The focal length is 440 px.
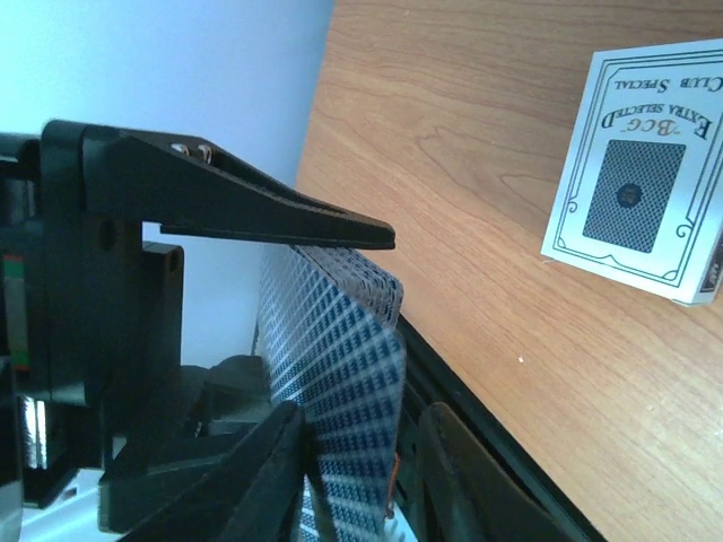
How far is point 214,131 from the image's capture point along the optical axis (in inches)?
18.85

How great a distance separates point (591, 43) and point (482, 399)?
0.20 m

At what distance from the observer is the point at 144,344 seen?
14.9 cm

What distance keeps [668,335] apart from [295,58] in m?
0.44

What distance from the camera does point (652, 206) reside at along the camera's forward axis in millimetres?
163

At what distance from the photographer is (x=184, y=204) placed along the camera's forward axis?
0.348ft

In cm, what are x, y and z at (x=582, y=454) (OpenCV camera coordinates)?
(10.5, 8.8, 20.8)

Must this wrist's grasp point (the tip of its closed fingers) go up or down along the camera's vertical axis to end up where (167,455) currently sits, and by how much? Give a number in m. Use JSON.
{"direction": "down", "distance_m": 0.020}

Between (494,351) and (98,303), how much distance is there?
20.6cm

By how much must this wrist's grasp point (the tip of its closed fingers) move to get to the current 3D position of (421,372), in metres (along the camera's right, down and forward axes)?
(0.041, 0.038, 0.218)

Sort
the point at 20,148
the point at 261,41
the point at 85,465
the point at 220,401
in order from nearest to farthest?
the point at 20,148
the point at 85,465
the point at 220,401
the point at 261,41

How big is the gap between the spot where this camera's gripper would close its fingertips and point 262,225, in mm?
56

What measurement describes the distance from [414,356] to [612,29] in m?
0.22

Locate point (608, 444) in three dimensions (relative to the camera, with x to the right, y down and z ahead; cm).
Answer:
(11.1, 7.9, 19.8)

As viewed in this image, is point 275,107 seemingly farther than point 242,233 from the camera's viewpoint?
Yes

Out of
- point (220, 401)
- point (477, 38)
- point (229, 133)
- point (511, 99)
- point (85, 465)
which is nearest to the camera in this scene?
point (85, 465)

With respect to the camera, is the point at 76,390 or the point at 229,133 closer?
the point at 76,390

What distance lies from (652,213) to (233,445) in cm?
16.8

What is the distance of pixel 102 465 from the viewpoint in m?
0.13

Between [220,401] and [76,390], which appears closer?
[76,390]

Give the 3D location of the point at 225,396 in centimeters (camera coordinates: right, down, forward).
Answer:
(-4.9, 4.6, 16.0)

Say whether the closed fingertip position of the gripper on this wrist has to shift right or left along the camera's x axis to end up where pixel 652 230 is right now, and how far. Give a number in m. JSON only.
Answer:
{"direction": "right", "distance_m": 0.107}

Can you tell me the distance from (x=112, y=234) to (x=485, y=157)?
209 mm

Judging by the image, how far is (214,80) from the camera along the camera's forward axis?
452 millimetres

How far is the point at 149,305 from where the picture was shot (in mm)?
149

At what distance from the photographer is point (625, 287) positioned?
0.627 ft

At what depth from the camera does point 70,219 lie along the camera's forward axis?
10.0cm
